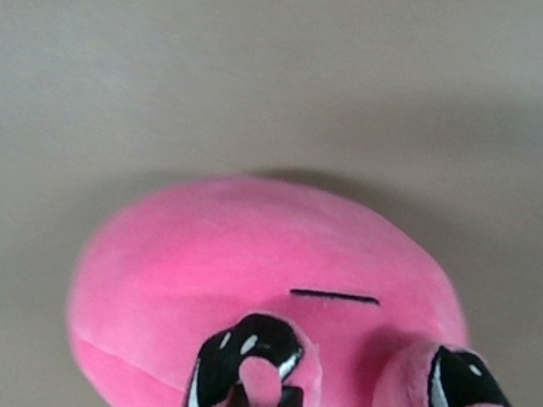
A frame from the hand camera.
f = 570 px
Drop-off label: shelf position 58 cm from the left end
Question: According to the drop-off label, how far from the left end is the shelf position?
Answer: 58 cm

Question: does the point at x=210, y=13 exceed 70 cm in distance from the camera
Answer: no

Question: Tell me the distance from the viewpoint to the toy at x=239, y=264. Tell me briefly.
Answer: 22.0 cm from the camera.

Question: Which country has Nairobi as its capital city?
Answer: Kenya

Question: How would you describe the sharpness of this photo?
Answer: Slightly soft and grainy

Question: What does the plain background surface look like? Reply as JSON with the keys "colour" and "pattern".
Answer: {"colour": "beige-grey", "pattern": "plain"}

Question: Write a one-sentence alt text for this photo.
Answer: A pink plush toy with black and white embroidered details rests against a plain beige-grey surface.

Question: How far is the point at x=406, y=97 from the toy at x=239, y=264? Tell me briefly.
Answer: The distance is about 15.8 cm.

